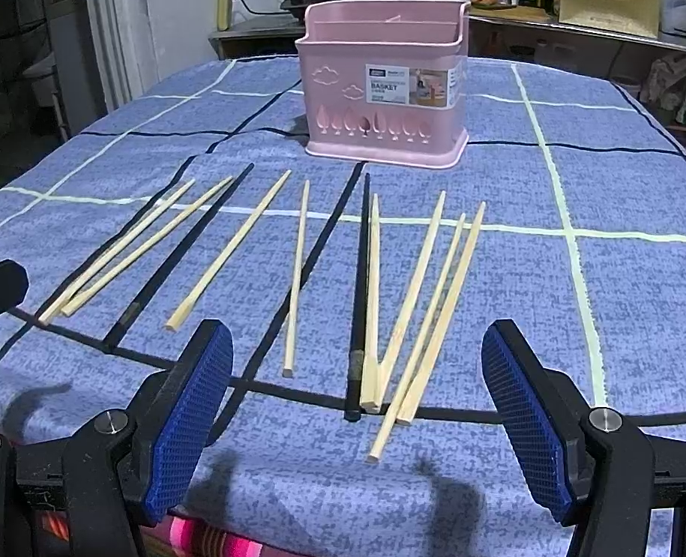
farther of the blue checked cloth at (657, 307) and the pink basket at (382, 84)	pink basket
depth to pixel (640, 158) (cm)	36.9
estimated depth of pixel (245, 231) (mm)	326
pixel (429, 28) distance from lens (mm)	355
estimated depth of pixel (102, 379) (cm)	22.3
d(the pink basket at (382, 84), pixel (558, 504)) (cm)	35.8
